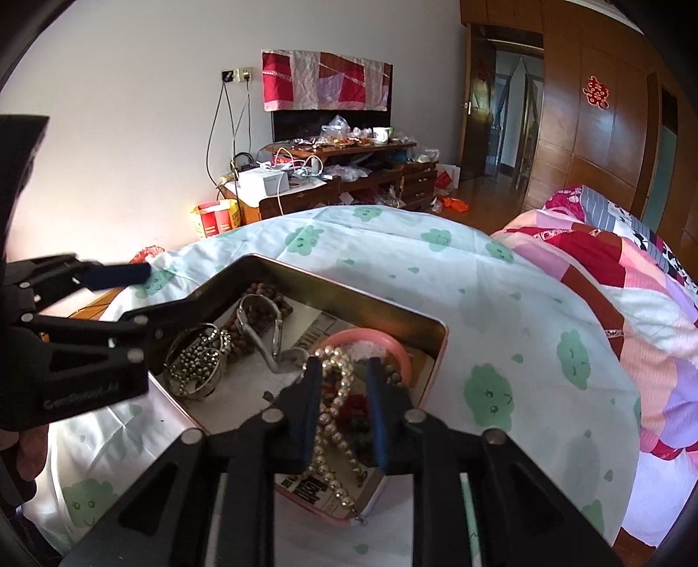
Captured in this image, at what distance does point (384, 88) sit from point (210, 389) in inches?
75.86

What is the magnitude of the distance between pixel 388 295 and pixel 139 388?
0.235 meters

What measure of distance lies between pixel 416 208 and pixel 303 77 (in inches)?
47.31

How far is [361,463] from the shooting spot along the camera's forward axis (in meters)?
0.144

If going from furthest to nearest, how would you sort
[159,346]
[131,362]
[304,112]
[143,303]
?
1. [304,112]
2. [143,303]
3. [159,346]
4. [131,362]

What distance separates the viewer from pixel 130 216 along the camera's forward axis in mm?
1012

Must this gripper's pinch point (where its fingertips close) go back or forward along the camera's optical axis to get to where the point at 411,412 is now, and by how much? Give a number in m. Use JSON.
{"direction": "back", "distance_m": 0.053}

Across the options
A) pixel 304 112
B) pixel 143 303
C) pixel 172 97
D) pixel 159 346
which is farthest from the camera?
pixel 304 112

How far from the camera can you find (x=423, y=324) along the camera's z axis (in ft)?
0.626

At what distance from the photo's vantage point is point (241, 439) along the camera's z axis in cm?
6.4

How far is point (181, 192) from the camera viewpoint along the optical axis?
1.145m

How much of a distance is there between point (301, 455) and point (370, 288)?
8.85 inches

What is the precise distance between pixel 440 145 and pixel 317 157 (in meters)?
1.860

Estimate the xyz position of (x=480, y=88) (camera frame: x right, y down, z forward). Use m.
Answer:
(1.629, -2.447, 2.084)

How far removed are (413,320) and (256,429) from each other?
149 mm

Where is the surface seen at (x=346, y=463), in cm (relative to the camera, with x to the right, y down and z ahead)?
(0.3, 10.2, 14.0)

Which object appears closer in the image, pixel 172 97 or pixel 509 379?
pixel 509 379

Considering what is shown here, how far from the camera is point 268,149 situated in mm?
1289

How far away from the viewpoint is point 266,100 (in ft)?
3.342

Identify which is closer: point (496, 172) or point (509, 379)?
point (509, 379)

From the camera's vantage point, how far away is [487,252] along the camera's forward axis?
0.323 metres

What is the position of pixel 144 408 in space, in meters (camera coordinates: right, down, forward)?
(-0.158, 0.090, 0.158)

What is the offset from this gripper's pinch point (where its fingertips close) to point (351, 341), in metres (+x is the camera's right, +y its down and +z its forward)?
(0.007, 0.000, 0.091)

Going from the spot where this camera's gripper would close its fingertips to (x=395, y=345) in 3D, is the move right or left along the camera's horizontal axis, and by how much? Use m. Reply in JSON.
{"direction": "right", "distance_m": 0.042}

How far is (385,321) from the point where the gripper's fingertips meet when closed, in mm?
91

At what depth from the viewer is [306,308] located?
0.827 feet

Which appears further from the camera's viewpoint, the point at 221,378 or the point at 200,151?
the point at 200,151
